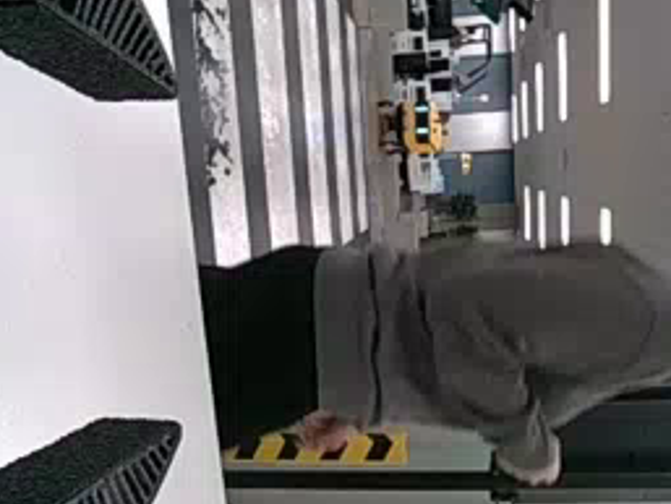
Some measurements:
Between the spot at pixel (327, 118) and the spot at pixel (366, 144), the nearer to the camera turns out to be the spot at pixel (327, 118).
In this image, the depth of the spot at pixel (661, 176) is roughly 4.30 metres.
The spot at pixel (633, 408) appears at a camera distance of 1.46 metres.
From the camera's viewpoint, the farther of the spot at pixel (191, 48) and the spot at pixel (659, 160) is the spot at pixel (659, 160).
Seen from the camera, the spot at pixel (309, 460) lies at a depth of 2.37 metres.
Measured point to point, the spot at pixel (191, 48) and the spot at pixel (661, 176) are 3.74 metres apart.
